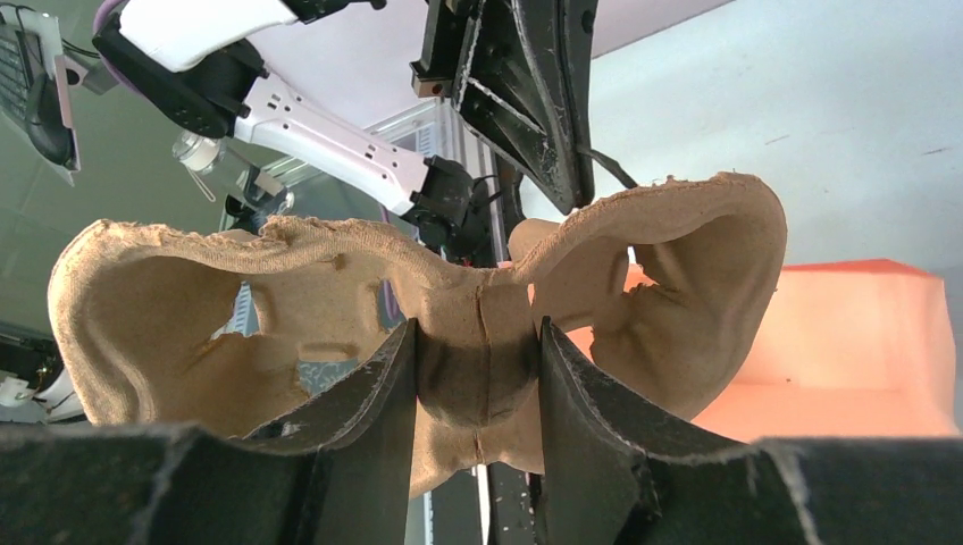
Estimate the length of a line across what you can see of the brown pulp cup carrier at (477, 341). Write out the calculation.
Real size ≈ 20.8 cm
Endpoints: (69, 373), (761, 320)
Size in pixels = √((761 − 69)² + (373 − 320)²) = 694 px
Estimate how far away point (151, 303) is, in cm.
12.8
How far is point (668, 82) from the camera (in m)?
0.66
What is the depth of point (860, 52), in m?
0.56
